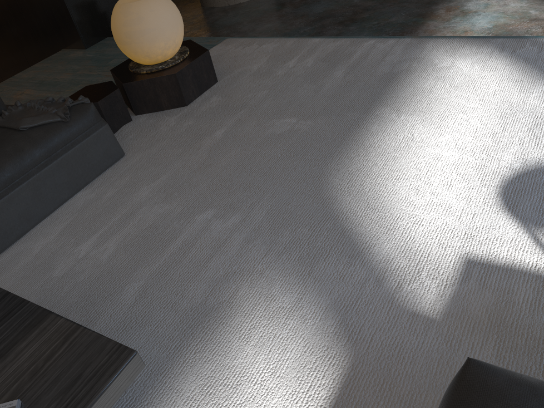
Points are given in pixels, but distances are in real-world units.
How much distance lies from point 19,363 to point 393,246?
1.27 meters

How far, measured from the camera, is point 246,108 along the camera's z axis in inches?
118

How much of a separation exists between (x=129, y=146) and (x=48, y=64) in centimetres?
237

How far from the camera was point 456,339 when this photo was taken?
148cm

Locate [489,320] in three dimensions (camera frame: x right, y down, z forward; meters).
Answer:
(0.67, 0.36, 1.51)

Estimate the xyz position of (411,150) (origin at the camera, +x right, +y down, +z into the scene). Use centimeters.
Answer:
(65, -25, 231)

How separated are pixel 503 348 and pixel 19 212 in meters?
2.14

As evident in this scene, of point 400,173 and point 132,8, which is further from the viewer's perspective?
point 132,8

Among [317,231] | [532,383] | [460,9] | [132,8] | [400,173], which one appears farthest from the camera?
[460,9]

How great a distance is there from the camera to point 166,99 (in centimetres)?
320

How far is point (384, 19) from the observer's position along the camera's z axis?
16.6 ft

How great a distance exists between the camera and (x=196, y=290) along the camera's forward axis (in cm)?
187

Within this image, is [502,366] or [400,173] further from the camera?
[400,173]

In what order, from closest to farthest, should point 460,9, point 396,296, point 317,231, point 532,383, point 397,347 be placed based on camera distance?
1. point 532,383
2. point 397,347
3. point 396,296
4. point 317,231
5. point 460,9

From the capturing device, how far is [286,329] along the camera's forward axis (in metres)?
1.64

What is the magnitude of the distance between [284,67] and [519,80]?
1.49 meters

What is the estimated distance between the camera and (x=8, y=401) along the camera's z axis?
125 cm

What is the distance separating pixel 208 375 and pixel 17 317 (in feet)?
1.99

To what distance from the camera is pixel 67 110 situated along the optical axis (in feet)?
8.45

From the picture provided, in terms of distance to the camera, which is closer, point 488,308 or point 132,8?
point 488,308

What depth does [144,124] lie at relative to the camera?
3132 mm

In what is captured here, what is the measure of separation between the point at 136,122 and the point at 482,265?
2322 mm

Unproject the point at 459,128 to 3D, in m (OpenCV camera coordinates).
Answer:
(0.90, -0.36, 2.37)
